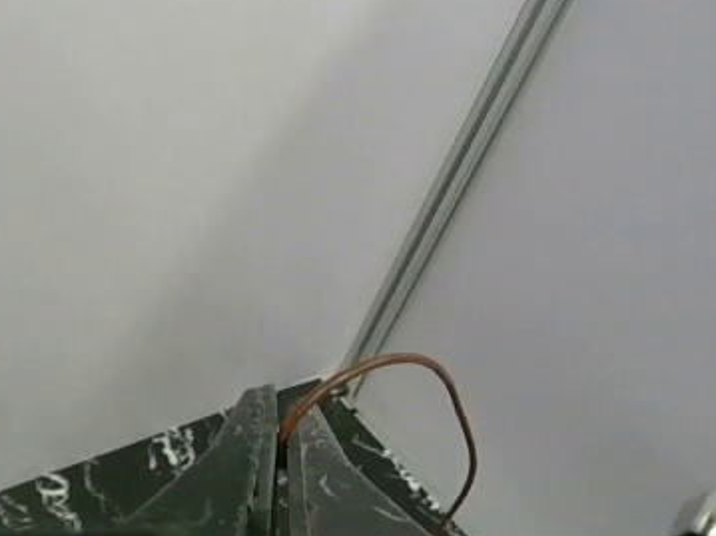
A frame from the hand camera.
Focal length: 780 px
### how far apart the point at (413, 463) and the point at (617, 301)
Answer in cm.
~35.0 centimetres.

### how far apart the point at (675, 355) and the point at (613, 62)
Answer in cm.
~27.8 centimetres.

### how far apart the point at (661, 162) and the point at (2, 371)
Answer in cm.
~59.7 centimetres.

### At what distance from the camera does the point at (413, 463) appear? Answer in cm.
~98.3 centimetres.

